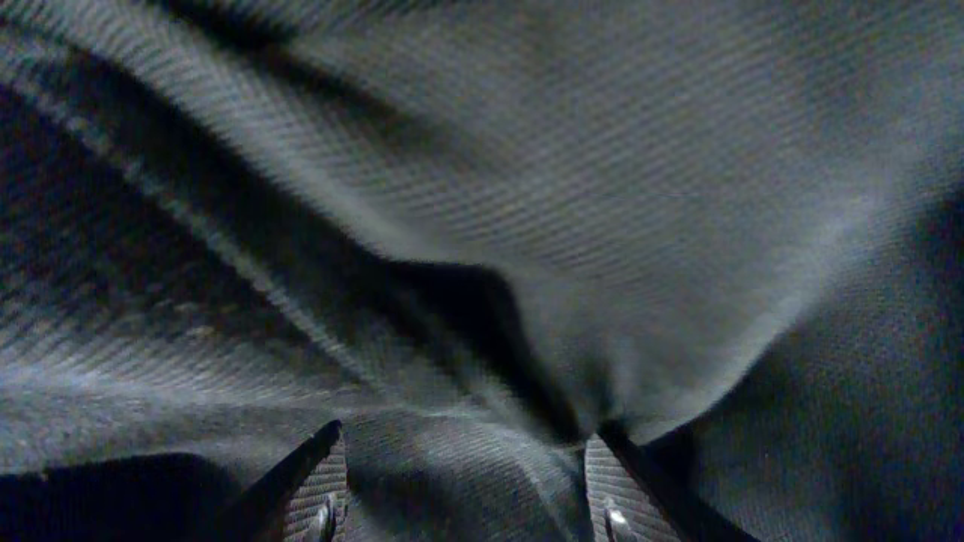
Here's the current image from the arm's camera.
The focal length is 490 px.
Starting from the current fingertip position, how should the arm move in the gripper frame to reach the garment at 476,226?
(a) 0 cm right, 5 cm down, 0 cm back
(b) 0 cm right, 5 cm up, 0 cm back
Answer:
(b)
